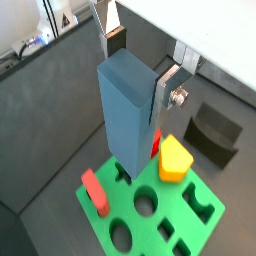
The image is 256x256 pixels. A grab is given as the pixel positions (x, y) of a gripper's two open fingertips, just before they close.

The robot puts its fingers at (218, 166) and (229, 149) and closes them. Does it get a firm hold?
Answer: No

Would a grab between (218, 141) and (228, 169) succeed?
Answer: Yes

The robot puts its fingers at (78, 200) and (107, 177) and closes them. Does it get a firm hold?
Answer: Yes

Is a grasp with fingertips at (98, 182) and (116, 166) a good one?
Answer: No

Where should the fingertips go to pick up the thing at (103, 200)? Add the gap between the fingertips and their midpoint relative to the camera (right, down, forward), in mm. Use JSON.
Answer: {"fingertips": [[87, 204], [106, 186]], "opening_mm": 47, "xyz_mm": [-58, 102, 322]}

